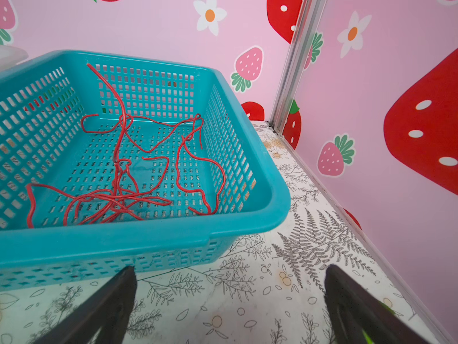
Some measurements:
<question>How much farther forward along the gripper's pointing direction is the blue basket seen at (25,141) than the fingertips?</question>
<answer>It's 13.4 centimetres.</answer>
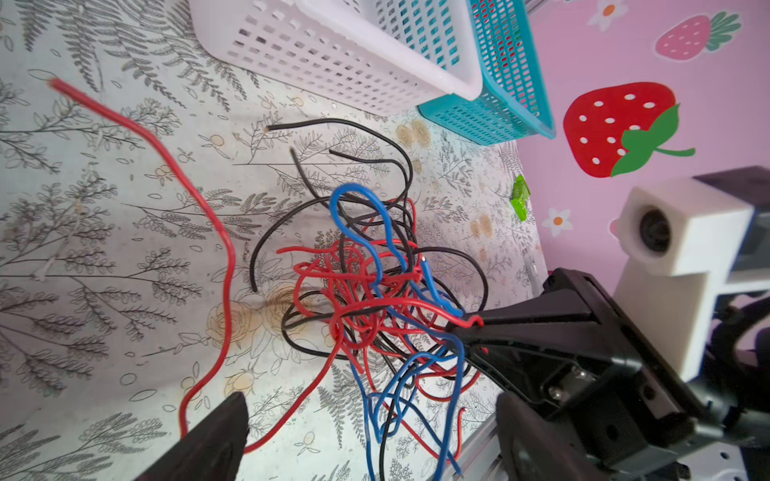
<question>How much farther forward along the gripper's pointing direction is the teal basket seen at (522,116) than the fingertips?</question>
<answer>It's 30.5 centimetres.</answer>
